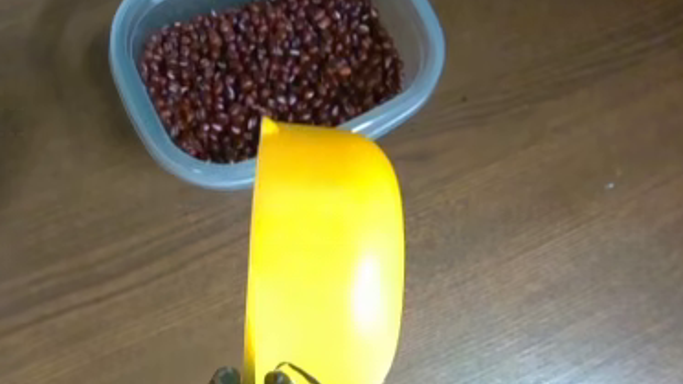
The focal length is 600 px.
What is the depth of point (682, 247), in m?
0.367
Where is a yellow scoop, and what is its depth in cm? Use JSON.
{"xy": [325, 280], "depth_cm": 9.6}
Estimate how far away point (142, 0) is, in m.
0.293
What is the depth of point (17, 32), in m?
0.363
